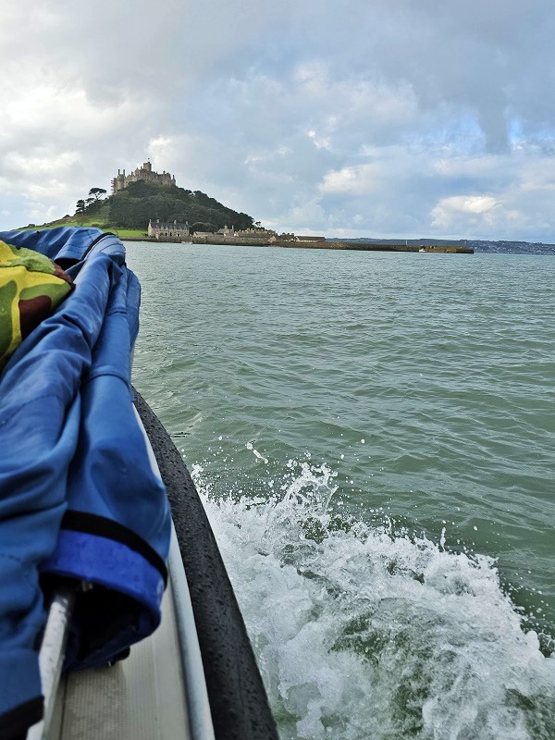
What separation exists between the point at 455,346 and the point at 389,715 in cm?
1144

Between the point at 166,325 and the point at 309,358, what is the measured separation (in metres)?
6.54

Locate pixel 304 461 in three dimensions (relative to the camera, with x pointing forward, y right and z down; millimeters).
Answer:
(6270, 318, 1061)

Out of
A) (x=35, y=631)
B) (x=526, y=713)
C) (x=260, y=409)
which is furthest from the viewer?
(x=260, y=409)

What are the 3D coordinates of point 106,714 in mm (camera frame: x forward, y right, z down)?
(1457, -462, 932)

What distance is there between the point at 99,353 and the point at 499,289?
3410cm

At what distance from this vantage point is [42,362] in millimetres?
1640

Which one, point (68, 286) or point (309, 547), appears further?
point (309, 547)

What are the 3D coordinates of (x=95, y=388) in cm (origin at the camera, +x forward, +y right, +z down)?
(165, -56, 6)

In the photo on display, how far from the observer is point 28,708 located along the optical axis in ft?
2.96

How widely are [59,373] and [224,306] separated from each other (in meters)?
20.3

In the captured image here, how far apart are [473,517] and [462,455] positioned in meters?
1.49

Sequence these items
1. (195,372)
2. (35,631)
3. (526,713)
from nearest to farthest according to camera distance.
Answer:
(35,631)
(526,713)
(195,372)

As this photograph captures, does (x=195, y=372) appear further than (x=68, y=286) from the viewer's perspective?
Yes

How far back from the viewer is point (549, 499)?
548 cm

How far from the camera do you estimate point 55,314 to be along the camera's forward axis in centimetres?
207

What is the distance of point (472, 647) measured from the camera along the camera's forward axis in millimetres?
3365

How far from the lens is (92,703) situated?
4.84 feet

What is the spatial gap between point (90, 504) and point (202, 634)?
35.2 inches

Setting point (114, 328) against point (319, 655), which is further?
point (319, 655)

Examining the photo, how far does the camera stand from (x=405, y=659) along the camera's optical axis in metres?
3.26

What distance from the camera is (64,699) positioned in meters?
1.46

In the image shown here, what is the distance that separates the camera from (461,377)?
1020 centimetres
